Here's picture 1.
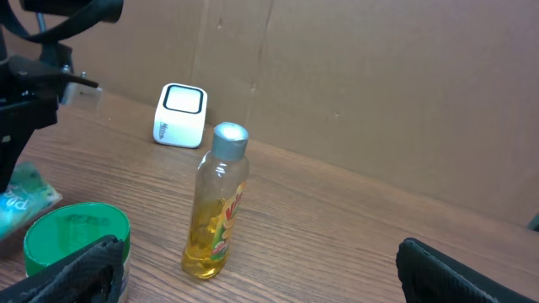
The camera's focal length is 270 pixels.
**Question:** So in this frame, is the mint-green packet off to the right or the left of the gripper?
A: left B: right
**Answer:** A

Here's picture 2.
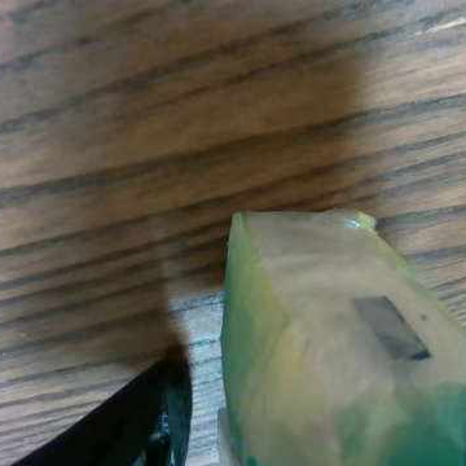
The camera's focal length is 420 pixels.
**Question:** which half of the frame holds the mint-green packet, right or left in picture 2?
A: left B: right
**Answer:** B

